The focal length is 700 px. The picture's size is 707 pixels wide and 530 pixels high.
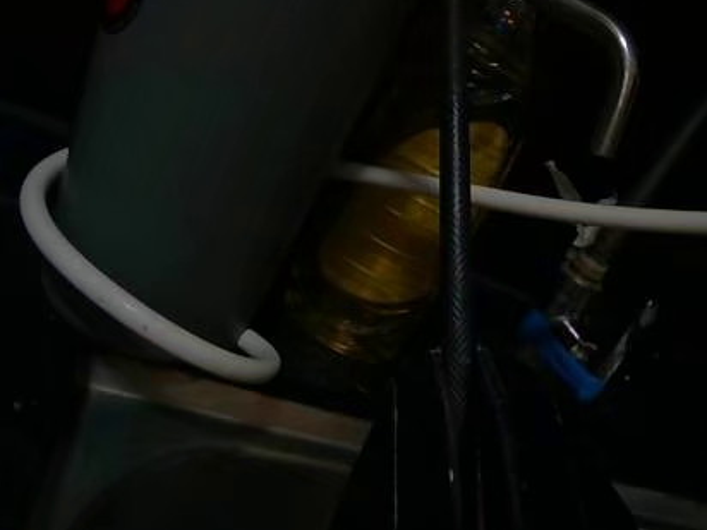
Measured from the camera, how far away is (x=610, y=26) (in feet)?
0.677

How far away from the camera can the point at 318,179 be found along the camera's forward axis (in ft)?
1.054

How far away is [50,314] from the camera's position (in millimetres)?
345

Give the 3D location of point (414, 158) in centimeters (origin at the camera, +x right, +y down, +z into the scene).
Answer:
(3.3, -5.7, 37.8)

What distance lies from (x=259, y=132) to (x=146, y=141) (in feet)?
0.145

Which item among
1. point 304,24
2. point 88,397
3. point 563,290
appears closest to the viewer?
point 304,24

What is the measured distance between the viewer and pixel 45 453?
29.3 centimetres

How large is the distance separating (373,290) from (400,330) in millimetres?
34

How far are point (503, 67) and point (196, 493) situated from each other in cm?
26.1

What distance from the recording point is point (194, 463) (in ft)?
1.160

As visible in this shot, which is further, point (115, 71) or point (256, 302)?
point (256, 302)

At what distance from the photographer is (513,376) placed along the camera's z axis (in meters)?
0.094

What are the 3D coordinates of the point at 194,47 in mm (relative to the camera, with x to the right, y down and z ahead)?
(-58, -81, 264)

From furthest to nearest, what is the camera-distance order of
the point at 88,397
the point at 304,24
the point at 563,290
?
the point at 563,290 > the point at 88,397 > the point at 304,24

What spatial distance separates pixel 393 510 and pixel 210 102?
226 mm

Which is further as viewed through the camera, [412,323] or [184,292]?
[412,323]

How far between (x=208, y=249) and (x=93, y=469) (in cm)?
11.1

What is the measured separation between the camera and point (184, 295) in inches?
12.50

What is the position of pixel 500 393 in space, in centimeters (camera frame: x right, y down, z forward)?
(1.9, 1.7, 9.0)

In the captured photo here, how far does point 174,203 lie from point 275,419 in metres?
0.142

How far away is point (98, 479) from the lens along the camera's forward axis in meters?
0.318

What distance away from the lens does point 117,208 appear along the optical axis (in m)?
0.295
